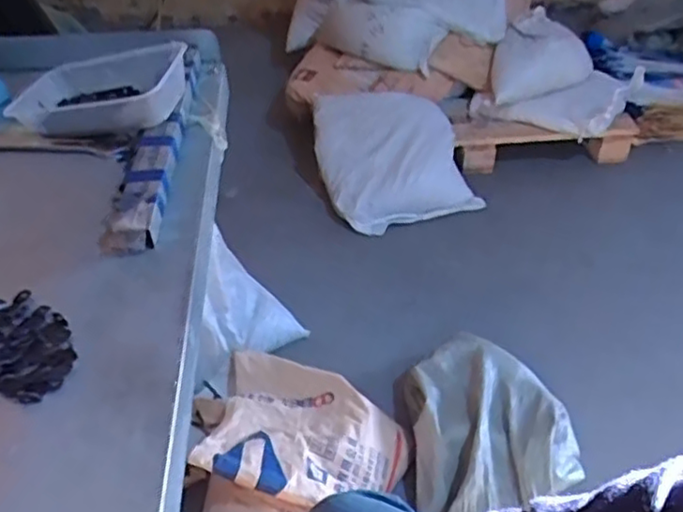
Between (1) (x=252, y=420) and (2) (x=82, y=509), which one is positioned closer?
(2) (x=82, y=509)

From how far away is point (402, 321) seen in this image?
165.2cm

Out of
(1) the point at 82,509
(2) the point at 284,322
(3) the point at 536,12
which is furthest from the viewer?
(3) the point at 536,12

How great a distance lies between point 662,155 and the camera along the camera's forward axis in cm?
221.9

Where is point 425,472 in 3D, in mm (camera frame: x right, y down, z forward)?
(158, 406, 1239)

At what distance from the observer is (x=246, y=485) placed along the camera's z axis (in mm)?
1075

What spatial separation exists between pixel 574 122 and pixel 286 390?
4.284 ft

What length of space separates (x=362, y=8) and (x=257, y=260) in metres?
0.866

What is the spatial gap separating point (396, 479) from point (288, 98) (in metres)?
1.319

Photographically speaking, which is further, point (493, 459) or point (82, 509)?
point (493, 459)

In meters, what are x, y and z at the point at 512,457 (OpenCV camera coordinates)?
(0.323, 0.380, 1.237)

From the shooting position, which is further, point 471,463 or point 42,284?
point 471,463

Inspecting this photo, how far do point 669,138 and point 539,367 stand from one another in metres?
1.246

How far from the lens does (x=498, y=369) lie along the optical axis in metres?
1.380

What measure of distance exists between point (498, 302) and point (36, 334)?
52.82 inches

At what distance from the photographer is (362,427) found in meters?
1.238

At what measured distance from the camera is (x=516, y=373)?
1.385m

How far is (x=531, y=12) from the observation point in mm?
2192

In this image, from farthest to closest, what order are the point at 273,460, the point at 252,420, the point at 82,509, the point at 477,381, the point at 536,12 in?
the point at 536,12, the point at 477,381, the point at 252,420, the point at 273,460, the point at 82,509

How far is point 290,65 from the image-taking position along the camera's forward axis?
109.27 inches

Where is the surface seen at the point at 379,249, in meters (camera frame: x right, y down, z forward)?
(0.101, -0.016, 1.749)

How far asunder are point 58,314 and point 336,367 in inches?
46.76

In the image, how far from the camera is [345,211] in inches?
72.99
